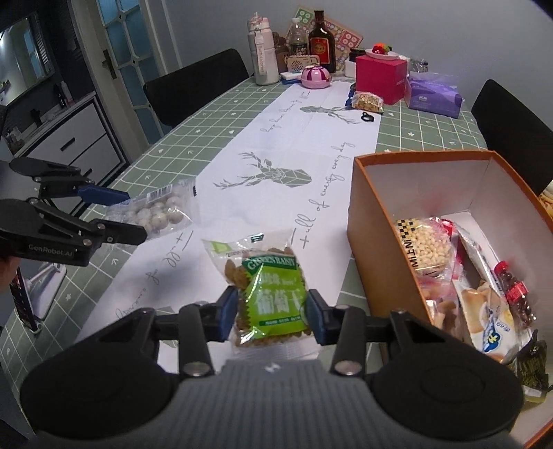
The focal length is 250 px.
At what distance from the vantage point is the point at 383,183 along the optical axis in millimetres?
269

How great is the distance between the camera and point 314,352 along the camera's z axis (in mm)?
217

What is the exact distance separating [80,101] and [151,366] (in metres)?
2.080

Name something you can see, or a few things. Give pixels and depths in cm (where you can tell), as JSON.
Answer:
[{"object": "box", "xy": [376, 221], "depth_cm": 20.9}, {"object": "pack", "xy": [157, 212], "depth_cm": 21.1}, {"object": "table", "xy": [194, 137], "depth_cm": 56.9}, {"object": "green raisin packet", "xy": [268, 294], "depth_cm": 13.7}, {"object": "small red bottle", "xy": [515, 292]}, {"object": "white runner", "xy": [297, 165], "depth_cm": 43.5}]

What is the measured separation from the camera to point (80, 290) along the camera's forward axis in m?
0.317

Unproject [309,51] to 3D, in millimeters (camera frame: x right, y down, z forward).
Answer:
(137, -670, 784)

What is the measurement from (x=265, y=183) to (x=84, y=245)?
313 mm

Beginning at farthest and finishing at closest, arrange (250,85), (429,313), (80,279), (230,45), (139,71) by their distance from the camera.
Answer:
(139,71) → (230,45) → (250,85) → (80,279) → (429,313)

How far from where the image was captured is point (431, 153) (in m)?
0.239

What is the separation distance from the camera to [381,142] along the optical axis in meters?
0.459

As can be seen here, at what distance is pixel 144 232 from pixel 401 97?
2.429ft

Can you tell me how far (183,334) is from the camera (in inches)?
2.77

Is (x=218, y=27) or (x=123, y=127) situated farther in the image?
(x=123, y=127)

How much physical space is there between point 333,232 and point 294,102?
462 millimetres

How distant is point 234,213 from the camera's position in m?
0.379

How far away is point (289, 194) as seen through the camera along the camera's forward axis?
39.0cm

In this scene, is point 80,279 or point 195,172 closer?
point 80,279

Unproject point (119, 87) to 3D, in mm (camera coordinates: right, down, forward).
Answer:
(-1133, -1076, 1446)
